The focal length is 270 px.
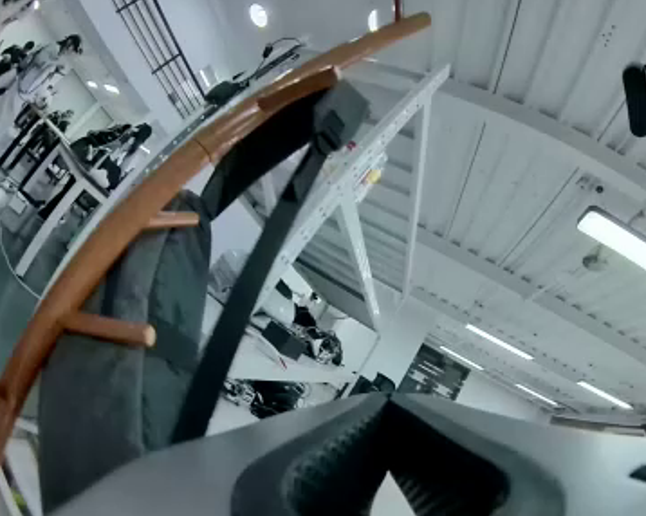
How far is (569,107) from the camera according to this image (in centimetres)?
109.1

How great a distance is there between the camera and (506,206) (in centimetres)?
209.4

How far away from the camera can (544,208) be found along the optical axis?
70.14 inches

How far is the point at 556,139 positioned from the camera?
46.36 inches

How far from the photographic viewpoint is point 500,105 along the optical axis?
1.358 meters

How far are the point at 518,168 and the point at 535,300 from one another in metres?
1.850

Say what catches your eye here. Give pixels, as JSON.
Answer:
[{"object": "dark strap", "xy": [264, 244]}]

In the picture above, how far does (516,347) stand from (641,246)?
3337 mm

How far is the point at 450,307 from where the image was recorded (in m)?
4.322

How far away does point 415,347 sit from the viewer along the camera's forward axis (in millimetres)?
4704

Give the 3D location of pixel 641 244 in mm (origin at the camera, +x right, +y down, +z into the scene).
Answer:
(1949, -114, 980)

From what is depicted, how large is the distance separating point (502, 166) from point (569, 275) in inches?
57.84

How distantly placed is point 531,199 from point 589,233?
25.34 inches

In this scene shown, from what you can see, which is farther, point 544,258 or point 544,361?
point 544,361

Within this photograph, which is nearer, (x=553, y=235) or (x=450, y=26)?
(x=450, y=26)

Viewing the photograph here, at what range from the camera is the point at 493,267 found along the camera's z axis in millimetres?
2914

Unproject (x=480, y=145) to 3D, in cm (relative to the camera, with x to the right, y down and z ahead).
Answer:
(118.7, -90.8, 180.0)

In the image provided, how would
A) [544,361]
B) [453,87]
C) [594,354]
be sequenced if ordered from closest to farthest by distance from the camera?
[453,87] < [594,354] < [544,361]
